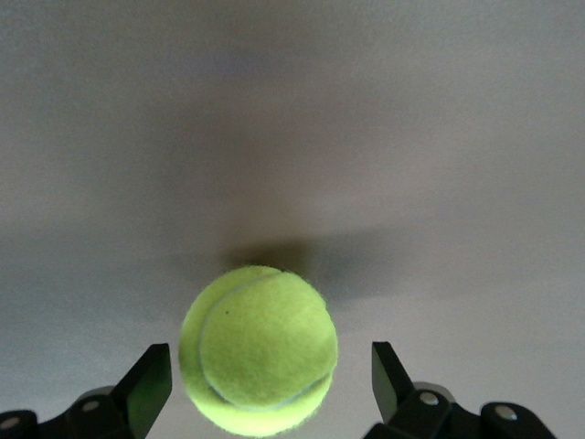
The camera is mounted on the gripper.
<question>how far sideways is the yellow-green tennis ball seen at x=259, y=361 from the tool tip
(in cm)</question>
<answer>left 0.2</answer>
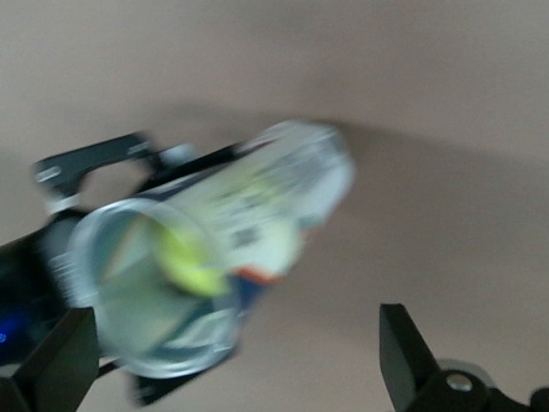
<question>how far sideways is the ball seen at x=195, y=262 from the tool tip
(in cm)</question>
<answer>left 2.2</answer>
